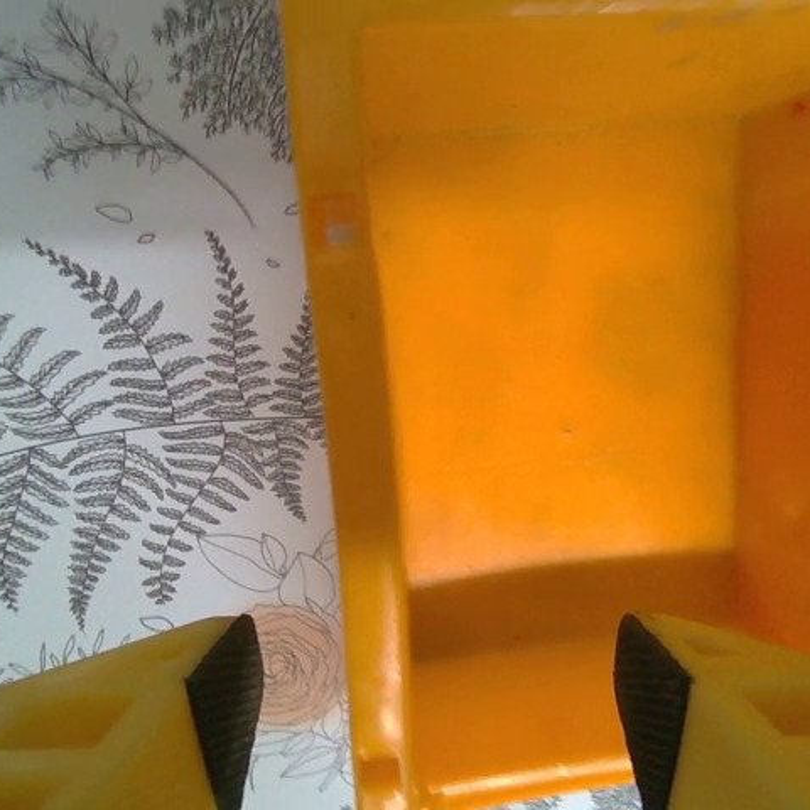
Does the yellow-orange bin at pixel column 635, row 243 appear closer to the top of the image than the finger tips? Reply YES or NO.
YES.
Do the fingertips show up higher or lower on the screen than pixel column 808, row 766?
Higher.
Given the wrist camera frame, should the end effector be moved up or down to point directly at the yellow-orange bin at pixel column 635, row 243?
Up.
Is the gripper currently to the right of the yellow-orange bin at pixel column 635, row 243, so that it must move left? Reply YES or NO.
NO.
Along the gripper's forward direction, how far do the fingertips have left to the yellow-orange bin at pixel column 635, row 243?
0.105 m.
